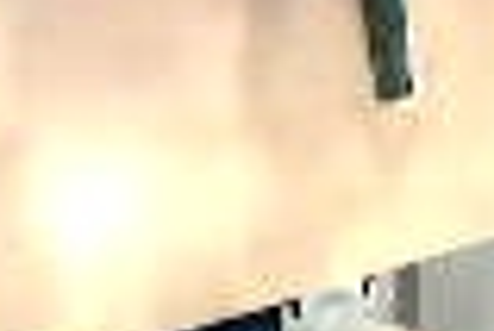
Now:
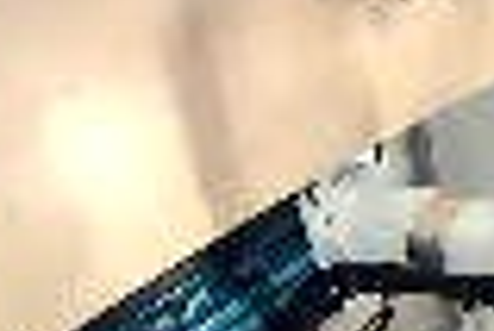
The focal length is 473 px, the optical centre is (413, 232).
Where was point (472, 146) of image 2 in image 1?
[454, 294]
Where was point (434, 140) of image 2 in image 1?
[422, 281]
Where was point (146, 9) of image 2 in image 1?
[195, 108]
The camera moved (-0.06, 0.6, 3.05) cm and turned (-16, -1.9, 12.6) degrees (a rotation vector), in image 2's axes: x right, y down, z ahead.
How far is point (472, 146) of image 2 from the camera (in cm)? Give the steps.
Match in image 1: (454, 294)
Lens distortion: small
Corrected for the turn = (454, 294) rotated by (16, 1.9, -12.6) degrees = (468, 150)
Shift in x = 468 - 472 = -4 px, too small to triangulate
Estimated depth: about 145.8 cm
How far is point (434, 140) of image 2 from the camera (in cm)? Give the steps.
Match in image 1: (422, 281)
Lens distortion: small
Corrected for the turn = (422, 281) rotated by (16, 1.9, -12.6) degrees = (434, 144)
Shift in y = 144 - 140 = 4 px, too small to triangulate
Estimated depth: about 153.5 cm
